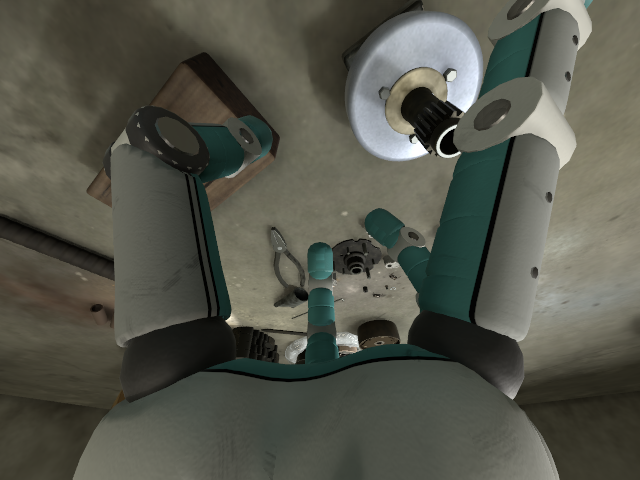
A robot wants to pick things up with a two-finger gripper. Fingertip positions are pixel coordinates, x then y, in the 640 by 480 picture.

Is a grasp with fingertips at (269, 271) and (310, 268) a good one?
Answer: Yes

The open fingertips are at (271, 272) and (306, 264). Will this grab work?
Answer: Yes

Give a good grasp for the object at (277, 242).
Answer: [[266, 263], [305, 258]]

